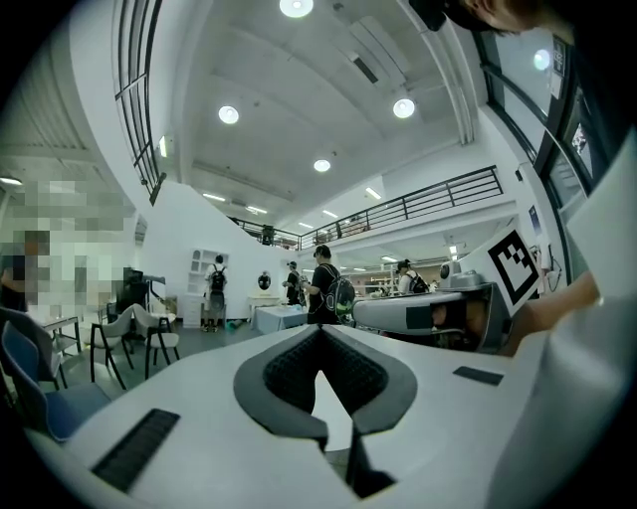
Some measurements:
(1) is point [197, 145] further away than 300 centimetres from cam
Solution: Yes.
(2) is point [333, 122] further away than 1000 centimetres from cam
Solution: No.
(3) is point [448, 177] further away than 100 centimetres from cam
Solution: Yes.
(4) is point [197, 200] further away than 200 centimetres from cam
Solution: Yes.
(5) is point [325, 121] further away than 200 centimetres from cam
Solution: Yes.
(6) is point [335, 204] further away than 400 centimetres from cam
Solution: Yes.
